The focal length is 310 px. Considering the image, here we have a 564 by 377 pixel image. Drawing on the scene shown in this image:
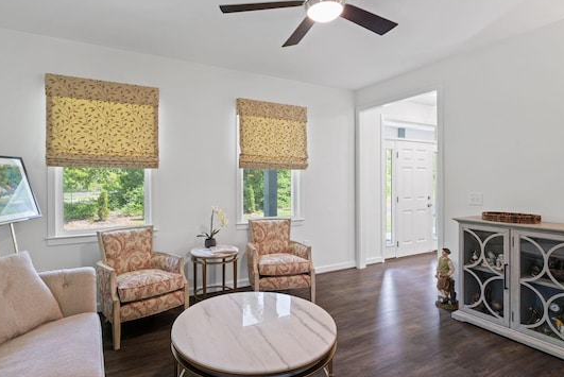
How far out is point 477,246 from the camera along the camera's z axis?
3081 mm

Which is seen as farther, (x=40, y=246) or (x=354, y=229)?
(x=354, y=229)

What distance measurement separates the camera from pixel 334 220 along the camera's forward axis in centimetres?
471

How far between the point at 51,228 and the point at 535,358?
4.24 m

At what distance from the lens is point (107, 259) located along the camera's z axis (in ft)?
9.25

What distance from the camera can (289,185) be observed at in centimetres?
441

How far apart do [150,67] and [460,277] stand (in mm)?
3889

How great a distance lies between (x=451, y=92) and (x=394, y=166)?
2.04m

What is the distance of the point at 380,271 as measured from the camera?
4.75 metres

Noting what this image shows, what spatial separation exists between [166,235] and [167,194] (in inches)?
17.9

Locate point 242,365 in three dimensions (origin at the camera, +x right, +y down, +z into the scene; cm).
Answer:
(-19, 83, 147)

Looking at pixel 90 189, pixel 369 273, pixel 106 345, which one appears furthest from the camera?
pixel 369 273

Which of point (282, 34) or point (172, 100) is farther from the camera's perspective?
point (172, 100)

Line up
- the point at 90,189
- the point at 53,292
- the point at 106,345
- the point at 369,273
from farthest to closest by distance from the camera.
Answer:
the point at 369,273
the point at 90,189
the point at 106,345
the point at 53,292

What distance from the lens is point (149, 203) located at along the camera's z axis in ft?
10.9

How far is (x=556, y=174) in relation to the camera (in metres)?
2.86

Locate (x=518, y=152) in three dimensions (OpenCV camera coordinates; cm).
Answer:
(225, -35, 309)

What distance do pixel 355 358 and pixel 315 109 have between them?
3.22 m

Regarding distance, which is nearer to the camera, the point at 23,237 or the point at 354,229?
the point at 23,237

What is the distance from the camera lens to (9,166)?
2.43 m

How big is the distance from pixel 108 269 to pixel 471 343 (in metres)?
3.06

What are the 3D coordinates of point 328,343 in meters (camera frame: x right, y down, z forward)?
(0.24, 0.82, 1.69)

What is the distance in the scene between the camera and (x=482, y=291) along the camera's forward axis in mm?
2991
